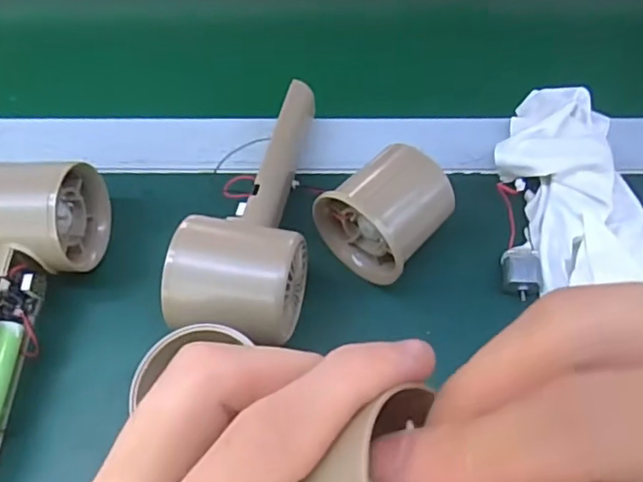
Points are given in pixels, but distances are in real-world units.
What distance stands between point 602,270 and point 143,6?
4.512 feet

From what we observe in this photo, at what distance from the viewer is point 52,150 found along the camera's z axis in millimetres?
386

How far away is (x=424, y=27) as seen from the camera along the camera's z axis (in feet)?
2.99

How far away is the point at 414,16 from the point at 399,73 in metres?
0.09

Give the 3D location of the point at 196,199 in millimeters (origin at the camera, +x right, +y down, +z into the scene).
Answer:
(-75, -25, 365)

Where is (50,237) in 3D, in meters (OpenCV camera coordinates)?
(-0.131, -0.002, 0.295)

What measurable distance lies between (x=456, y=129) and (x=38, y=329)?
26.5 cm

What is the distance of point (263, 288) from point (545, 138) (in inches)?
7.45

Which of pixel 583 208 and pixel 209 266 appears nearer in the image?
pixel 209 266

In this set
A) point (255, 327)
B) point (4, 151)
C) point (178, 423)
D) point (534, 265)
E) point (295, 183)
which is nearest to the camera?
point (178, 423)

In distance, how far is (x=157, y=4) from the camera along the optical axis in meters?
1.43

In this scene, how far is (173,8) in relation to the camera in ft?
4.71

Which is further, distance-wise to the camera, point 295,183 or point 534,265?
point 295,183

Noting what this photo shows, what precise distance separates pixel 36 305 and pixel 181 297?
0.312ft

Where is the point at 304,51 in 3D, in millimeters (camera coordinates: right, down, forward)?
(-26, -303, 960)

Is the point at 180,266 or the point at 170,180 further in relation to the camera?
the point at 170,180

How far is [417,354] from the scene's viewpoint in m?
0.13

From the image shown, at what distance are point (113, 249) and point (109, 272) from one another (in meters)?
0.01

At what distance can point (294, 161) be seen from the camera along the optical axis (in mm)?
344

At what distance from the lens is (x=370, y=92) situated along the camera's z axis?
37.75 inches

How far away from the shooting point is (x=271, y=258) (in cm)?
27.4

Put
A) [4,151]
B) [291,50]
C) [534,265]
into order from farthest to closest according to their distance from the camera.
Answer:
[291,50]
[4,151]
[534,265]

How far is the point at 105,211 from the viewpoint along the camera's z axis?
34.6cm
